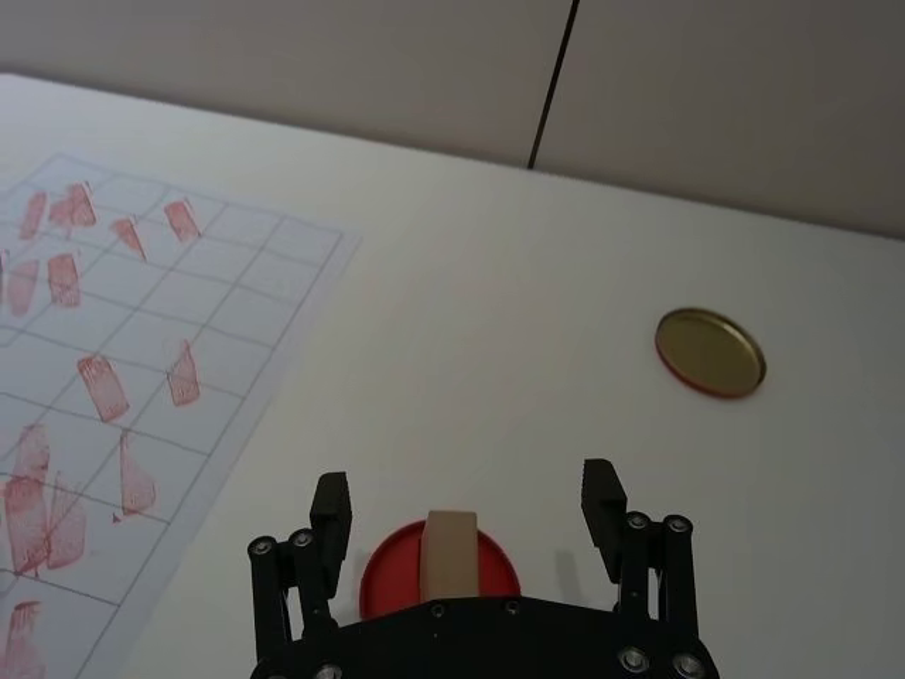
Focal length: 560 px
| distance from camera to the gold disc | 33 cm |
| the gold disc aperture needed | 6 cm |
